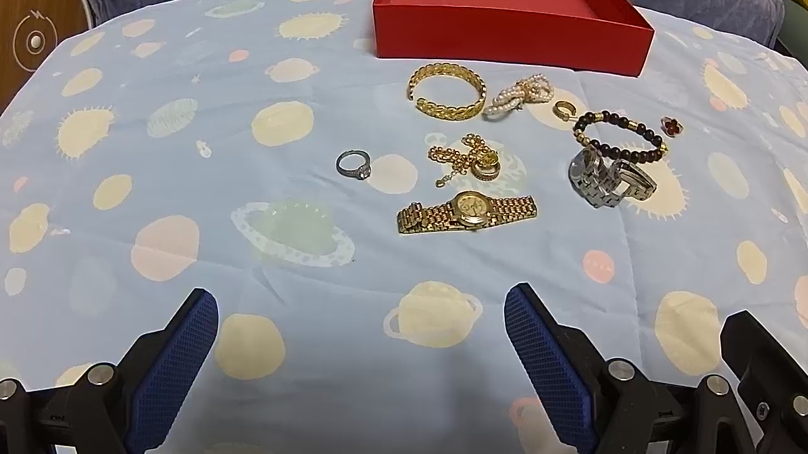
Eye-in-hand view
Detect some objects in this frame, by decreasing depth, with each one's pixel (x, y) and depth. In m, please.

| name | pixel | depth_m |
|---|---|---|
| pearl bracelet | [536, 88] | 0.259 |
| gold ring | [564, 110] | 0.254 |
| gold bangle | [433, 110] | 0.253 |
| gold chain bracelet | [483, 161] | 0.224 |
| gold ring | [489, 172] | 0.223 |
| black bead bracelet | [661, 149] | 0.218 |
| silver wristwatch | [601, 184] | 0.205 |
| gold wristwatch | [468, 210] | 0.200 |

